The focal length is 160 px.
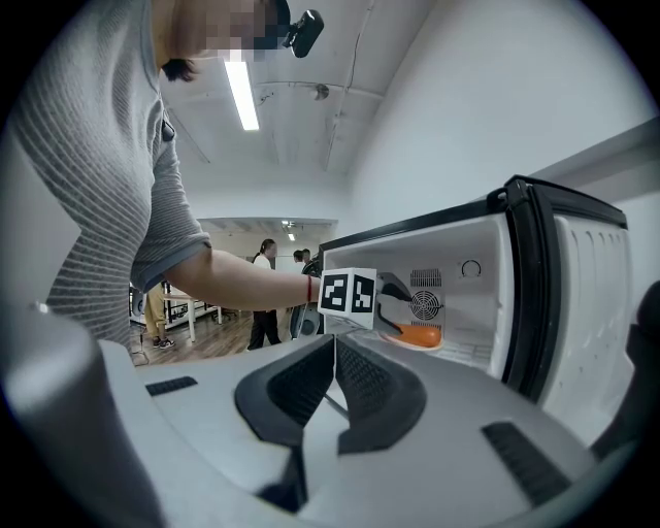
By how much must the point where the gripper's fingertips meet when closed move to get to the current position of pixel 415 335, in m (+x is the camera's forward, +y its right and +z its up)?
(0.200, 0.191, -0.116)

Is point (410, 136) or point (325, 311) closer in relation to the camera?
point (325, 311)

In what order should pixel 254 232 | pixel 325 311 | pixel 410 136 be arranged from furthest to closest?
pixel 254 232 > pixel 410 136 > pixel 325 311

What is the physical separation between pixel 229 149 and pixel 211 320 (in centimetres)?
341.3

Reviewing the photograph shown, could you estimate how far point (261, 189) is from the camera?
2.36 m

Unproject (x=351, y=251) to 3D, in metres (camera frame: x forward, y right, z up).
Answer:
(0.352, 0.041, 0.021)

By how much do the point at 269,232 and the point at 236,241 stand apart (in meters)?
0.94

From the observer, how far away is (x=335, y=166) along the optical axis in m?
2.49

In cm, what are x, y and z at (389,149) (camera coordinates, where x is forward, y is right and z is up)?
(126.8, 54.3, 107.4)

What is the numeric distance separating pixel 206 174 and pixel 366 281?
344.8 cm

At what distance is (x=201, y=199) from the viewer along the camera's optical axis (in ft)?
7.06

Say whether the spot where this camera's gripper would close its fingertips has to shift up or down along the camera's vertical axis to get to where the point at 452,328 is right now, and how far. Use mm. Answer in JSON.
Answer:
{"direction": "down", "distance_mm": 118}

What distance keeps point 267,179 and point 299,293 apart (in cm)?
274.7

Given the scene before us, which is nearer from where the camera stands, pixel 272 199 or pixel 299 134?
pixel 299 134

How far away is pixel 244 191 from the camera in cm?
230.1

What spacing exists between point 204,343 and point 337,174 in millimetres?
3573

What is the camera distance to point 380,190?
150.3cm

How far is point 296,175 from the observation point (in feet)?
8.17

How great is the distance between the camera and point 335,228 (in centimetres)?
266.8

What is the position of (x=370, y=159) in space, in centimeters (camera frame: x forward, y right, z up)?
(167.4, 45.9, 122.8)

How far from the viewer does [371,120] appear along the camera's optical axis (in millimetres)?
1552

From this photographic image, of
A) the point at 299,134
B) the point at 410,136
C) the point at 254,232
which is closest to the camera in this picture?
the point at 410,136

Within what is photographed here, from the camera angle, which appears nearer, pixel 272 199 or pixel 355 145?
pixel 355 145

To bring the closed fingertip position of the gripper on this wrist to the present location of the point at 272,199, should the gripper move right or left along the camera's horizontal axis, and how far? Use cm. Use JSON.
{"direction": "left", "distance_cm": 98.4}

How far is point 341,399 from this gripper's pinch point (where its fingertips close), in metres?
0.39

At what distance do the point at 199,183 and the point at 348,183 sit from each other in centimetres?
270.7

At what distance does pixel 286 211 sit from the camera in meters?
2.41
